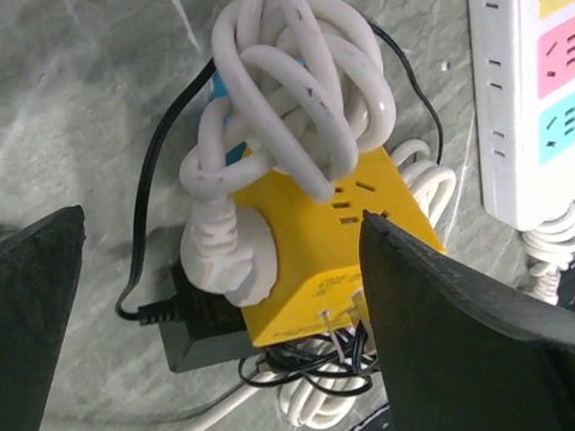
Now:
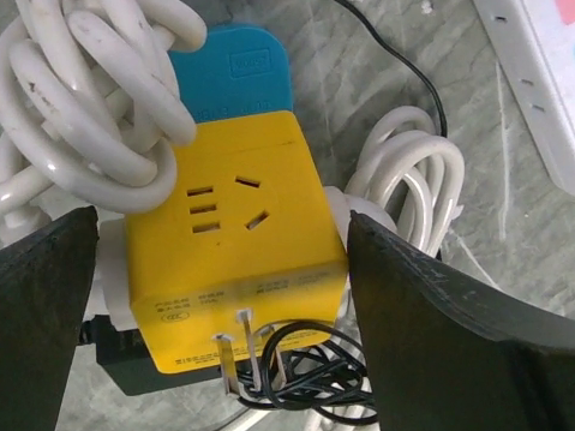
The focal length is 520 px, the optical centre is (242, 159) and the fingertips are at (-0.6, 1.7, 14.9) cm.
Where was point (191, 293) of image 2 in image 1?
[349, 272]
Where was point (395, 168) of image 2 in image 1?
[424, 187]
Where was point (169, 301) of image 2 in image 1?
[333, 278]
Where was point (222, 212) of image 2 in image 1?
[356, 209]
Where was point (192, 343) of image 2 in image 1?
[303, 317]
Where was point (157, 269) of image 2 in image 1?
[325, 251]
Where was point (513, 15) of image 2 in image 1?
[510, 85]
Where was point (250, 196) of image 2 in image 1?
[370, 198]
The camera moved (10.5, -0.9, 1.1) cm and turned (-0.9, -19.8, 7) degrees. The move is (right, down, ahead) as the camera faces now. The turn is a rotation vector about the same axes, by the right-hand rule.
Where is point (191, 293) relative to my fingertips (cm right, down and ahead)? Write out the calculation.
Match in image 1: (349, 272)
Lens distortion: small
Without the rotation = (349, 272) rotated by (0.9, 19.8, -7) degrees = (574, 252)
Parallax in x = 574 - 191 = 383 px
Pixels from centre = 574 - 242 = 332 px
Depth = (focal length * move right - pixels from centre * move ahead) / parallax = (520 * 10.5 - 332 * 1.1) / 383 = (5460 - 365.2) / 383 = 5094.8 / 383 = 13.3 cm
Right of the camera = (x - centre x) * depth / focal length = (191 - 242) * 13.3 / 520 = -1.3 cm
Down from the camera = (y - centre y) * depth / focal length = (293 - 159) * 13.3 / 520 = 3.4 cm
From the fingertips = (right, down, depth) - fingertips = (-1.3, 3.4, 13.3) - (-0.6, 1.7, 14.9) = (-0.7, 1.7, -1.6) cm
Between the fingers? yes
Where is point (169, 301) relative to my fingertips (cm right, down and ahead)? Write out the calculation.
Match in image 1: (333, 278)
Lens distortion: small
Without the rotation = (333, 278) rotated by (0.9, 19.8, -7) degrees = (554, 260)
Parallax in x = 554 - 169 = 385 px
Pixels from centre = 554 - 242 = 312 px
Depth = (focal length * move right - pixels from centre * move ahead) / parallax = (520 * 10.5 - 312 * 1.1) / 385 = (5460 - 343.2) / 385 = 5116.8 / 385 = 13.3 cm
Right of the camera = (x - centre x) * depth / focal length = (169 - 242) * 13.3 / 520 = -1.9 cm
Down from the camera = (y - centre y) * depth / focal length = (301 - 159) * 13.3 / 520 = 3.6 cm
From the fingertips = (right, down, depth) - fingertips = (-1.9, 3.6, 13.3) - (-0.6, 1.7, 14.9) = (-1.3, 1.9, -1.6) cm
Between the fingers? maybe
